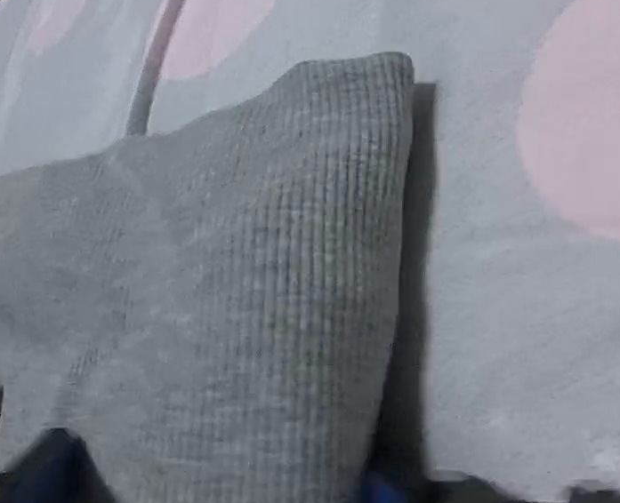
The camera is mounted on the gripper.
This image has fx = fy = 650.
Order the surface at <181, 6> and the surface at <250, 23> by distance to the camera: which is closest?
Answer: The surface at <250, 23>.
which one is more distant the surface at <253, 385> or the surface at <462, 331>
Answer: The surface at <462, 331>.
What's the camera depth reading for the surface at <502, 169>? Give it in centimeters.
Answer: 14.0 centimeters.
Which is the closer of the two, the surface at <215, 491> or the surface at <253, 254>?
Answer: The surface at <215, 491>.
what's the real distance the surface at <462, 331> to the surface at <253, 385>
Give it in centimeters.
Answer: 4.9 centimeters.
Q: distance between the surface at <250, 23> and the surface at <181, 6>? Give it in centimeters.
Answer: 5.4 centimeters.
